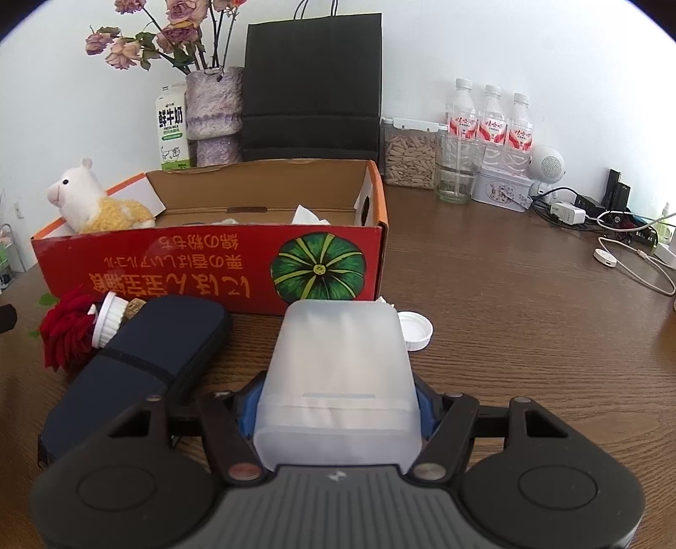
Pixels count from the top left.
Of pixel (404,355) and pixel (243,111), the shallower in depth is pixel (404,355).
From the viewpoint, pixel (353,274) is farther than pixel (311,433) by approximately 10 centimeters.
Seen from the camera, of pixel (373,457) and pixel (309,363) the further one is pixel (309,363).
